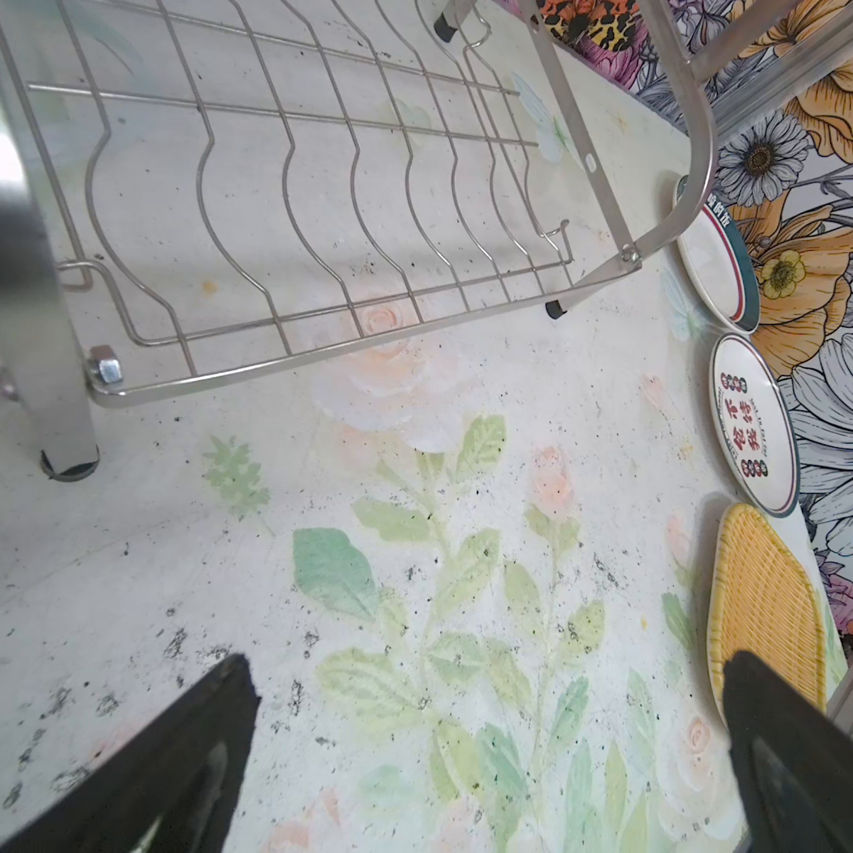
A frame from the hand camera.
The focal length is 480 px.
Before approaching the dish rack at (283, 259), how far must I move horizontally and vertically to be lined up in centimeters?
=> 10.9cm left, then 4.3cm up
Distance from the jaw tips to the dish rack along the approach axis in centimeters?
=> 19.2cm
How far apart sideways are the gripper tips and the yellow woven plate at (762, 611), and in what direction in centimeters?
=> 25.0cm right
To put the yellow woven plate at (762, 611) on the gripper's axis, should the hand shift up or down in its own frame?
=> down
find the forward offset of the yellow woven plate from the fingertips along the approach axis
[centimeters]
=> 25.8cm
